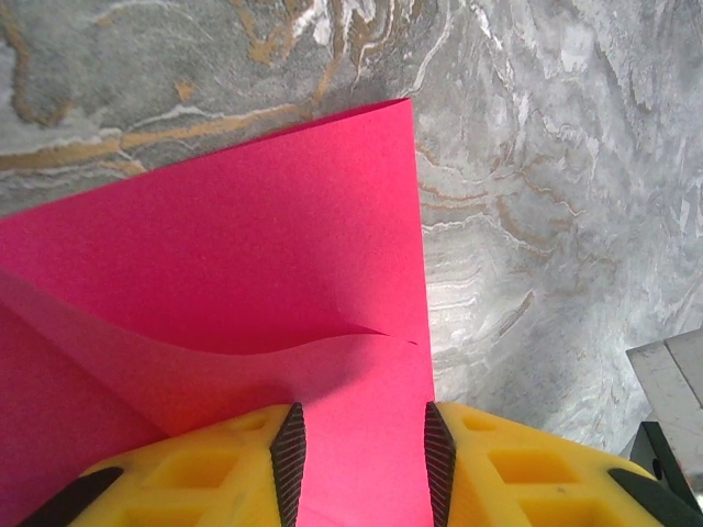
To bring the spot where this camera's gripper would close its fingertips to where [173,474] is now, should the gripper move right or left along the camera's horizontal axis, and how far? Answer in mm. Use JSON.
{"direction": "left", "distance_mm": 29}

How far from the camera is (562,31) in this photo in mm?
133

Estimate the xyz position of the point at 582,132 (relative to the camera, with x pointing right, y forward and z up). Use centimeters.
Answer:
(8.5, 16.0, 4.9)

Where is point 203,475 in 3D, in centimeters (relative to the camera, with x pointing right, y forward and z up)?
(-2.5, 7.0, -3.5)

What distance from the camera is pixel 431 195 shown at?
0.356 ft

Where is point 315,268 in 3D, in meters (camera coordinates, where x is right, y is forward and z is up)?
(-0.008, 0.085, -0.001)

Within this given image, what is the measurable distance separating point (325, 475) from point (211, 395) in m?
0.042

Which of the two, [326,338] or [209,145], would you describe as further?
[326,338]

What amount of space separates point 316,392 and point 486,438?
0.124 feet

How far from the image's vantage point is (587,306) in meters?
0.210

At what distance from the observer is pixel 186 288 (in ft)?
0.227

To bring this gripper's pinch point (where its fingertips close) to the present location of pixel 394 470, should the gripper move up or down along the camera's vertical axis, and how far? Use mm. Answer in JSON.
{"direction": "down", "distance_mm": 24}

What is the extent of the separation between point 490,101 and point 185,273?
0.092 meters

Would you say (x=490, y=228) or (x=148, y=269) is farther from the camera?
(x=490, y=228)

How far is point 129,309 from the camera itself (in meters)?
0.064

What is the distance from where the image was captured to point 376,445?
0.372 ft

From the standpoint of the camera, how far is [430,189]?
0.108m

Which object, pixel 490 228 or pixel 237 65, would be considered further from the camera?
pixel 490 228

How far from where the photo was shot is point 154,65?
60 mm

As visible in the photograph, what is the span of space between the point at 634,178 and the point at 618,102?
5.3cm

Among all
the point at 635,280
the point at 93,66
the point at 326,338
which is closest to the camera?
the point at 93,66

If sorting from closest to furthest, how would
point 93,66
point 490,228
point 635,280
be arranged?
point 93,66
point 490,228
point 635,280

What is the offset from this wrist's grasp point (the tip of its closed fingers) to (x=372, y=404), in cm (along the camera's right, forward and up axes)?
(0.3, 1.5, 0.0)

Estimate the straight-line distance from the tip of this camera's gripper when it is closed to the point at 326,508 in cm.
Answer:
3.1

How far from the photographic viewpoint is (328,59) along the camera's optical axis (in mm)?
79

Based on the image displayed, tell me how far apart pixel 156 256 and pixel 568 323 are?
187 millimetres

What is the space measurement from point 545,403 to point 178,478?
7.18 inches
